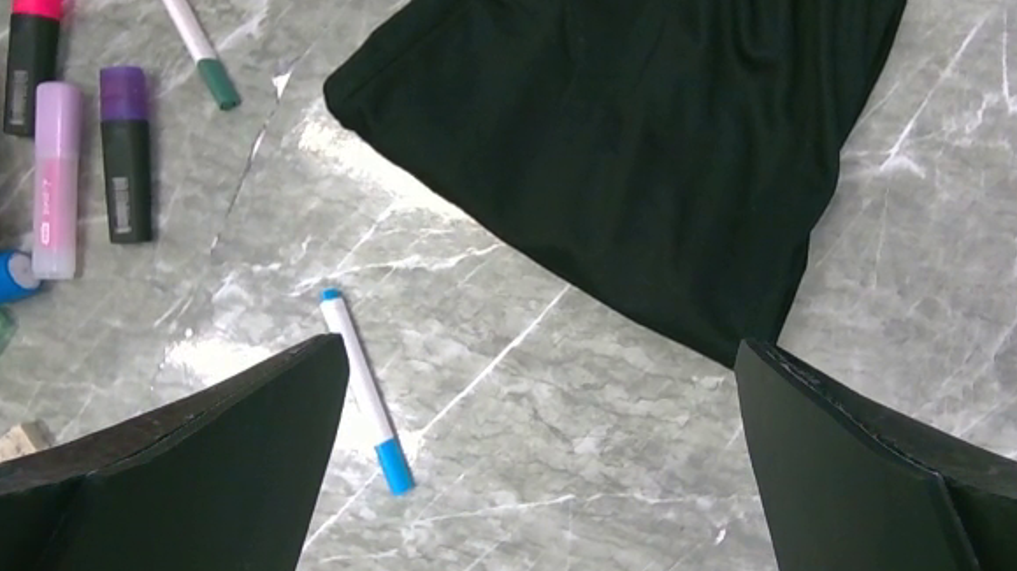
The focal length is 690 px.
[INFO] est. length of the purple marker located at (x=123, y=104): 0.10m
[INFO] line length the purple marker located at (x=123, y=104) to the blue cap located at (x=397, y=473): 0.27m
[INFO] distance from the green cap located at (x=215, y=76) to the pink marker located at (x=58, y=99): 0.09m
